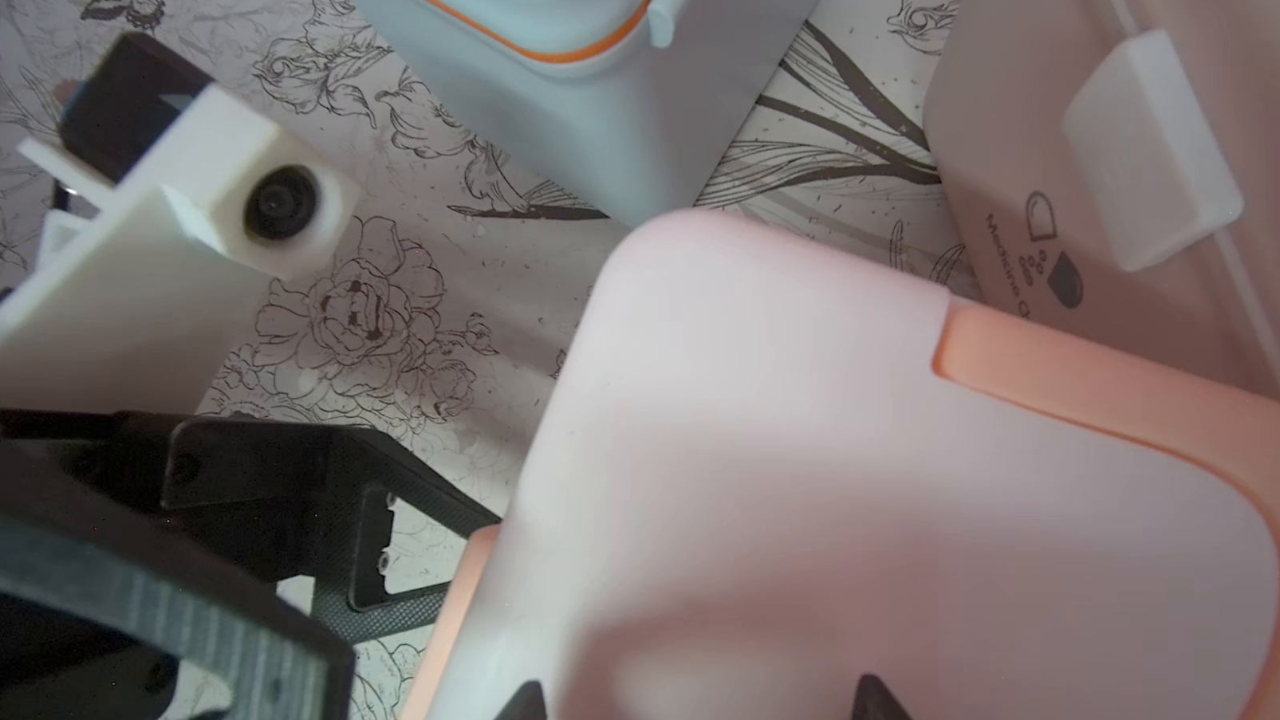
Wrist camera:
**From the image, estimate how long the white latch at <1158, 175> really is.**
46 millimetres

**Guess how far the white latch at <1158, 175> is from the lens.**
124 millimetres

